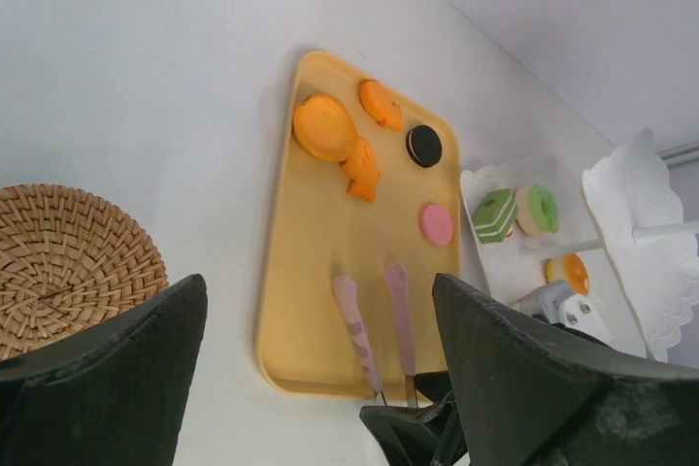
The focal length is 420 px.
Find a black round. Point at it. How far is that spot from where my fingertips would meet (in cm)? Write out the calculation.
Where the fingertips would meet: pixel (319, 284), depth ≈ 14.9 cm
Black round: pixel (423, 145), depth ≈ 45.4 cm
Forward = object depth − fingertip depth = 45.4 − 14.9 = 30.5 cm
Right of the fingertips ≈ 11.0 cm
Down from the fingertips ≈ -11.5 cm
Straight-line distance = √(forward² + right² + down²) = √(30.5² + 11.0² + (-11.5)²) = 34.4 cm
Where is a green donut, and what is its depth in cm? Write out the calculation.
Location: (541, 198)
Edges: (543, 185), (543, 229)
Size in pixels = 229 − 185 = 44 px
True size ≈ 5.9 cm
Depth = focal length × true size / size in pixels = 420 × 5.9 / 44 = 56.3 cm
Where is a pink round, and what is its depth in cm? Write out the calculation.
Location: (435, 217)
Edges: (436, 204), (436, 244)
Size in pixels = 244 − 204 = 40 px
True size ≈ 4.5 cm
Depth = focal length × true size / size in pixels = 420 × 4.5 / 40 = 47.2 cm
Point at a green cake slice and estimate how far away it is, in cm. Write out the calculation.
Location: (498, 209)
Edges: (480, 206), (512, 226)
Size in pixels = √((512 − 480)² + (226 − 206)²) = 38 px
True size ≈ 4.3 cm
Depth = focal length × true size / size in pixels = 420 × 4.3 / 38 = 47.5 cm
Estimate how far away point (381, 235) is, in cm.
40.8
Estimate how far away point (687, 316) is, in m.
0.430
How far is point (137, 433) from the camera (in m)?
0.094
